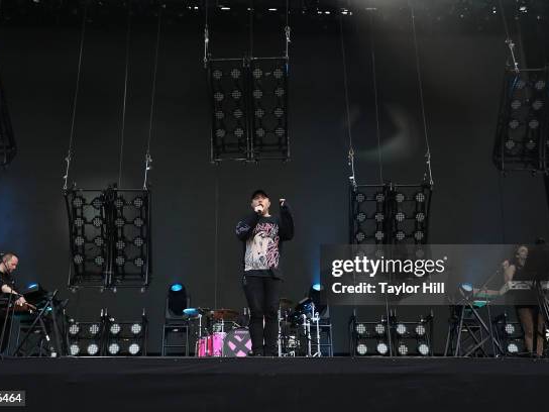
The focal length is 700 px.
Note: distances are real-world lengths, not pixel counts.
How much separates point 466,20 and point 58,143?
21.1 feet

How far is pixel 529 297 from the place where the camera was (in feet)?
21.5

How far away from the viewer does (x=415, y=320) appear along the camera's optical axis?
9670 mm

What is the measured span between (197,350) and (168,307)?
86 centimetres

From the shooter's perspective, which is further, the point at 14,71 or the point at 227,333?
the point at 14,71

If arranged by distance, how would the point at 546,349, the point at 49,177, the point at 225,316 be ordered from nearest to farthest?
the point at 546,349 → the point at 225,316 → the point at 49,177

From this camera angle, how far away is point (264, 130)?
9351 mm

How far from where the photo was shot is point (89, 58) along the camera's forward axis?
10632 mm

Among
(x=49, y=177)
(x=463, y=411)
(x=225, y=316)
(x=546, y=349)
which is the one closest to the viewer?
(x=463, y=411)

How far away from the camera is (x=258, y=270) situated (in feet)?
17.7

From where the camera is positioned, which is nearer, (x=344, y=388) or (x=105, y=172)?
(x=344, y=388)

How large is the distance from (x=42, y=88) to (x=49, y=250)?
250cm

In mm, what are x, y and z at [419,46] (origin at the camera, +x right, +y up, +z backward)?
(2235, 2453, -10807)

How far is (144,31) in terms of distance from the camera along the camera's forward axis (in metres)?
10.8

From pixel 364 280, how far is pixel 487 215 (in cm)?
331

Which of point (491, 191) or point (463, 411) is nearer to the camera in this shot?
point (463, 411)

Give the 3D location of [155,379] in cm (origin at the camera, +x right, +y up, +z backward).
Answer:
(-74, -108, -436)

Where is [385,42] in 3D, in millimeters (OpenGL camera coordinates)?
(1705, 2516, -10799)

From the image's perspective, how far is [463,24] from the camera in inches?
423

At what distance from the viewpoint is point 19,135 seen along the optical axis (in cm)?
1020

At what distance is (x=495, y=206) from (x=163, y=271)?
4.83 metres

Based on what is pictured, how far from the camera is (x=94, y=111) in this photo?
10.4 m

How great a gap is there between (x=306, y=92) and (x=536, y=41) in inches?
137
